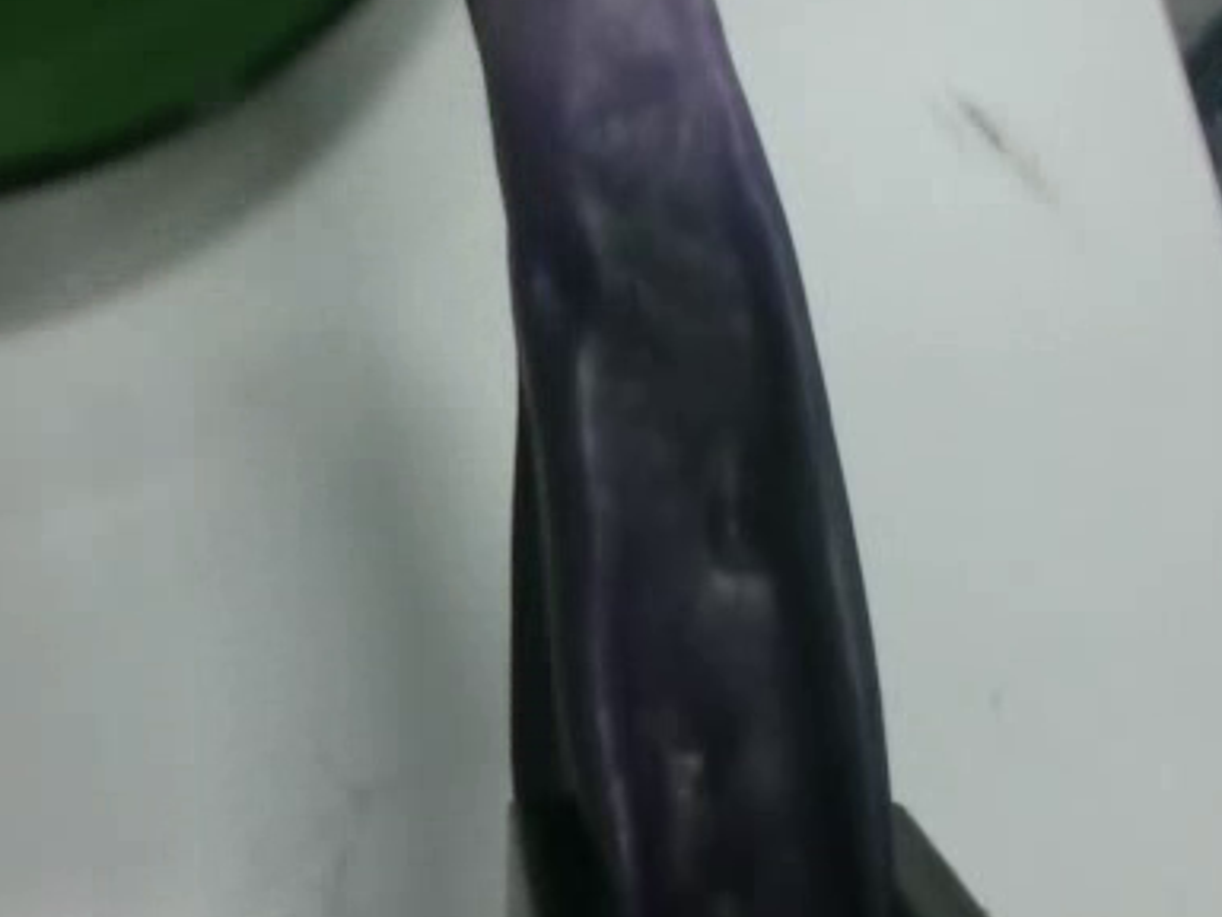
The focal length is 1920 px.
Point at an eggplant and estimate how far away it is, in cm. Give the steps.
Location: (704, 593)
Edges: (538, 517), (841, 477)
Size in the image = √((841 - 538)² + (517 - 477)²) = 306 px
Real size ≈ 2.6 cm
Distance = focal length × real size / size in the image = 1920 × 2.6 / 306 = 16.3 cm
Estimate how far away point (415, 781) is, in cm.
29.6
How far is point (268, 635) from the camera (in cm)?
30.1
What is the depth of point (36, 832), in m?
0.296
